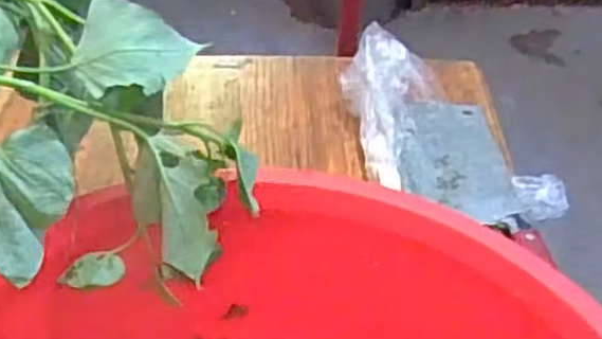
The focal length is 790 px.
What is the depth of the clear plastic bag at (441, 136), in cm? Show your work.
Edges: (360, 39), (565, 214)
Physical size ≈ 23.3 cm
Apparent size = √((565 − 360)² + (214 − 39)²) = 270 px
Distance = focal length × physical size / apparent size = 790 × 23.3 / 270 = 68.2 cm
